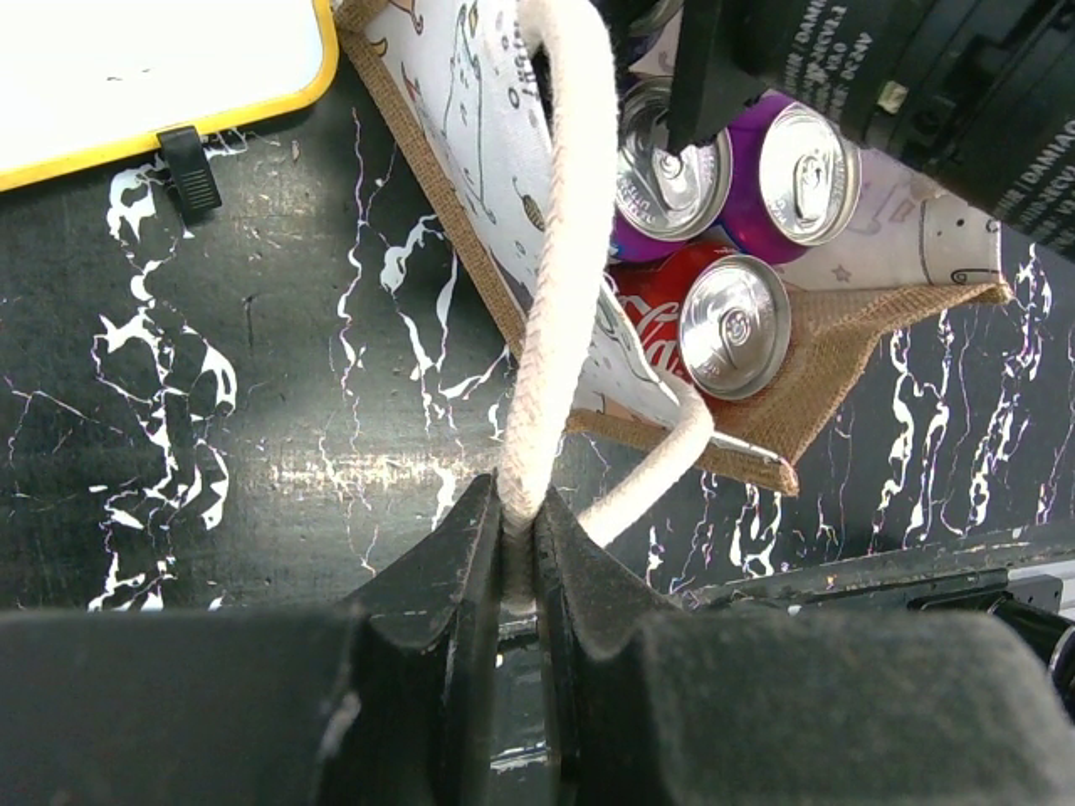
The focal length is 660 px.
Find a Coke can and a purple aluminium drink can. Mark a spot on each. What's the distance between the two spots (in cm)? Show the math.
Coke can: pixel (711, 311), depth ≈ 23.5 cm
Purple aluminium drink can: pixel (797, 175), depth ≈ 24.4 cm
Offset across the image ≈ 6.3 cm
Depth offset = 24.4 − 23.5 = 0.9 cm
Straight-line distance = √(offset across the image² + depth offset²) = √(6.3² + 0.9²) = 6.4 cm
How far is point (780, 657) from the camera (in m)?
0.03
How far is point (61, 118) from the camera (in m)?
0.21
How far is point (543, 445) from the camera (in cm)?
11.6
